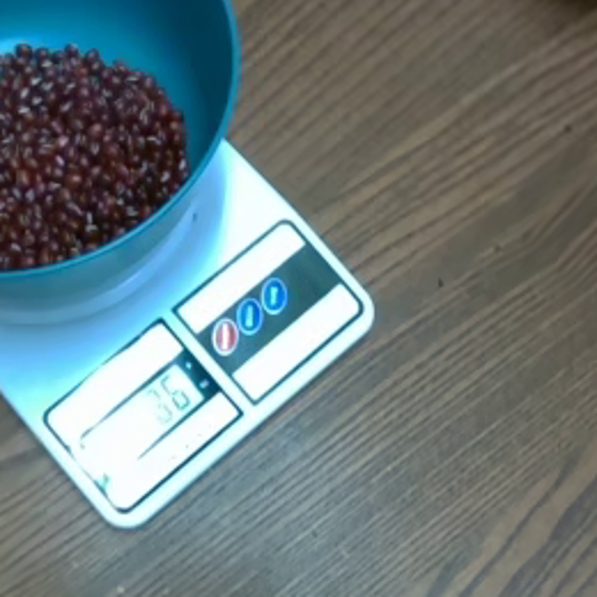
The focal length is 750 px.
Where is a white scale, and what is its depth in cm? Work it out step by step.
Position in the image: (141, 363)
Edges: (14, 406), (274, 191)
Apparent size = sqrt((274 - 14)**2 + (406 - 191)**2) = 337 px
Physical size ~ 15.2 cm
Distance from the camera = focal length * physical size / apparent size = 750 * 15.2 / 337 = 33.8 cm
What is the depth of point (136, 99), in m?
0.324
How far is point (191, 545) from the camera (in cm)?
32.8
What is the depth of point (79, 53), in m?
0.335
